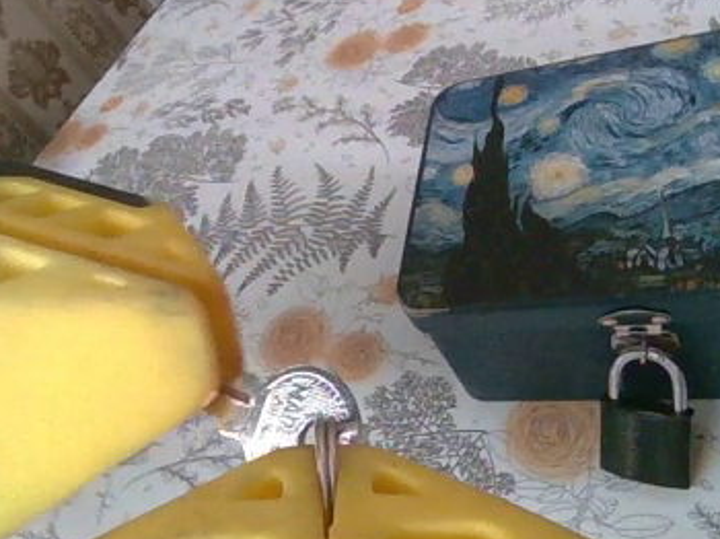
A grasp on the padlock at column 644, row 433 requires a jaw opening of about 0.030 metres.
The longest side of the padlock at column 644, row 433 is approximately 0.049 metres.
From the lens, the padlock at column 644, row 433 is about 0.284 metres away.
